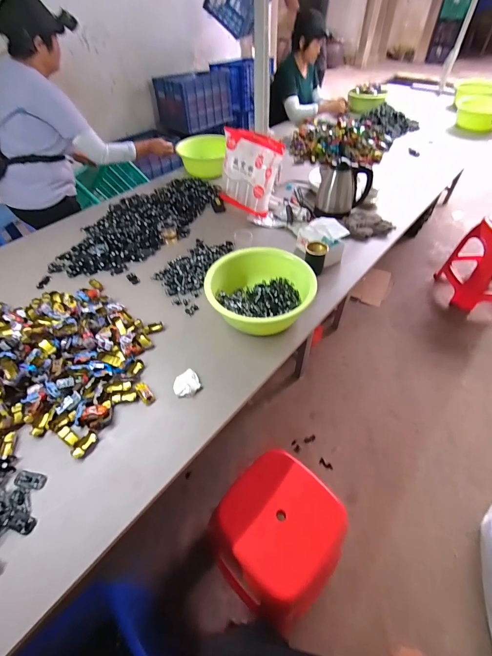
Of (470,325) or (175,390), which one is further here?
(470,325)

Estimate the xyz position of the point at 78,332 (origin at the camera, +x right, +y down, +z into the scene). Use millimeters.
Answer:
(-479, 12, 881)

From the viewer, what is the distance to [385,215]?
55.16 inches

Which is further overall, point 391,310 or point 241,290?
point 391,310

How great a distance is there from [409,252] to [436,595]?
6.925ft

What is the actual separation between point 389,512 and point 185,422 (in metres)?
0.97

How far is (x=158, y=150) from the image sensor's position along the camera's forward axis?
1.47 m

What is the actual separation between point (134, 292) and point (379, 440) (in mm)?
1241

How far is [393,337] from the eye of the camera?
1837 millimetres

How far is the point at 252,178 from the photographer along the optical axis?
1267mm

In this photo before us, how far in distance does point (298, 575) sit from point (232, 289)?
0.80m

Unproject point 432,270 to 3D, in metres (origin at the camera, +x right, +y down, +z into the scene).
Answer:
(1.369, -0.424, 2.260)

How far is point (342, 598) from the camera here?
1.04 meters

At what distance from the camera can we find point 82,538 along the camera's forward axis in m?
0.62

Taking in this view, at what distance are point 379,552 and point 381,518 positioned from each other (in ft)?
0.38

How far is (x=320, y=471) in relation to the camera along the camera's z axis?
1342mm

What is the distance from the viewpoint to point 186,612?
1091mm

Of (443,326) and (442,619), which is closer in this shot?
(442,619)

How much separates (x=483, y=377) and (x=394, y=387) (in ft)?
1.69

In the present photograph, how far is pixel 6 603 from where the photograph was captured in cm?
55.4

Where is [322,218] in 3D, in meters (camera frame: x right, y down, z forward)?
(0.285, -0.410, 1.151)

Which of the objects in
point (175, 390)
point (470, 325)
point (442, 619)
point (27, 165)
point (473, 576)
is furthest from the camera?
point (470, 325)

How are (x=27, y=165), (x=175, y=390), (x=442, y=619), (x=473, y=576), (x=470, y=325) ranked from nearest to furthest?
(x=175, y=390), (x=442, y=619), (x=473, y=576), (x=27, y=165), (x=470, y=325)
